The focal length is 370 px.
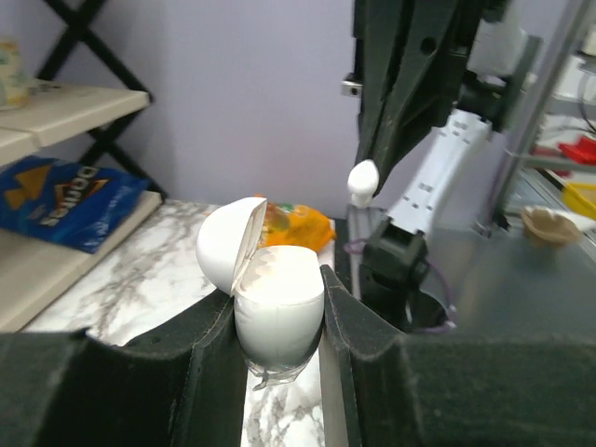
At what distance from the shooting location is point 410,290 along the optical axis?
19.50 inches

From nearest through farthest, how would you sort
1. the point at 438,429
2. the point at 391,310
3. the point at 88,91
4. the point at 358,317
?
the point at 438,429
the point at 358,317
the point at 391,310
the point at 88,91

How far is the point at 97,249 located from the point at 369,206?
1.787 ft

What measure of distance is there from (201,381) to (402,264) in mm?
423

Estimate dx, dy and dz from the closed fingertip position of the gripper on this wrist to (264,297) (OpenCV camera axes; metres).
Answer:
(-0.003, 0.000, -0.052)

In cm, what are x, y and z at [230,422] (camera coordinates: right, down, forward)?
(-1.9, 5.2, 9.8)

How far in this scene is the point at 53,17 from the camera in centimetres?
63.8

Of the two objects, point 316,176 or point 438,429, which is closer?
point 438,429

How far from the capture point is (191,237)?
0.684 meters

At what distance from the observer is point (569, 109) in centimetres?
81.9

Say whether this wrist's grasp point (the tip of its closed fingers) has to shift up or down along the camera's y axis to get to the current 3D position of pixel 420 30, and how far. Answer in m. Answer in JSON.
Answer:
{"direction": "up", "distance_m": 0.122}

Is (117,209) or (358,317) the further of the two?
(117,209)

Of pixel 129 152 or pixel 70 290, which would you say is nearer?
pixel 70 290

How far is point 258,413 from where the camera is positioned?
41.8 centimetres

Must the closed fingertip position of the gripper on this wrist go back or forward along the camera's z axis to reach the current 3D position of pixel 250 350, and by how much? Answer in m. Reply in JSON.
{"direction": "back", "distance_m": 0.048}

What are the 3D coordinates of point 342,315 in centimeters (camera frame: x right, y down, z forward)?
(1.1, 2.2, 9.2)

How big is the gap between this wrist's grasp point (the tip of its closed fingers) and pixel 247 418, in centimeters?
33.4

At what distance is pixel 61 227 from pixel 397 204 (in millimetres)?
535

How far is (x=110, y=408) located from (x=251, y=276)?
66 millimetres

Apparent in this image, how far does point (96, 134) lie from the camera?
0.719 meters

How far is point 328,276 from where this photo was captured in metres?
0.129

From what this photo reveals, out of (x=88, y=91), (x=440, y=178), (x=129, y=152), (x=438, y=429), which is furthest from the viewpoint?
(x=129, y=152)

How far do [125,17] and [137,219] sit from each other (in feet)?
1.175

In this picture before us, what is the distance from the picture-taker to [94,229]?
0.594 metres

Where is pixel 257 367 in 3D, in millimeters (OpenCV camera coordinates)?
(-12, 39, 103)

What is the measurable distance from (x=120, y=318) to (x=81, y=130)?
27.1cm

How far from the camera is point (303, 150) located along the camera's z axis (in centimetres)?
75.6
